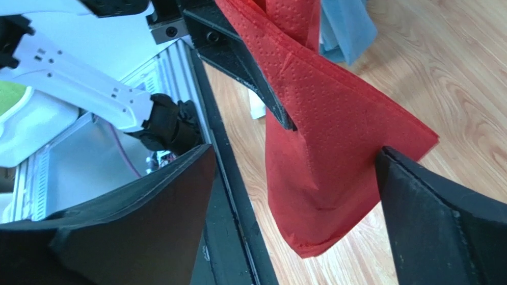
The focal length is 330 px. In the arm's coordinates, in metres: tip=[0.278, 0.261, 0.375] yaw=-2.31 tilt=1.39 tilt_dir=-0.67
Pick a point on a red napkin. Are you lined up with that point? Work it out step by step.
Red napkin: pixel (349, 120)
Spot straight below the gripper: (293, 152)
Offset right in the picture ≈ 0.031 m
Offset up in the picture ≈ 0.001 m
Picture right, in the arm's axes = (cos(yaw), sin(yaw)) = (cos(-2.31), sin(-2.31)) = (-0.674, -0.739)
Picture up, in the arm's axes = (-sin(yaw), cos(yaw)) = (0.739, -0.674)
Move = offset right * picture right + offset up * picture up = 0.031 * (-0.674, -0.739) + 0.001 * (0.739, -0.674) = (-0.020, -0.024) m
Target = tip + move = (0.278, 0.261) + (-0.020, -0.024) = (0.258, 0.237) m
Length of the move = sqrt((-0.020)^2 + (-0.024)^2) = 0.031 m
Lined up (within 0.02 m)? 0.031 >= 0.02, so no
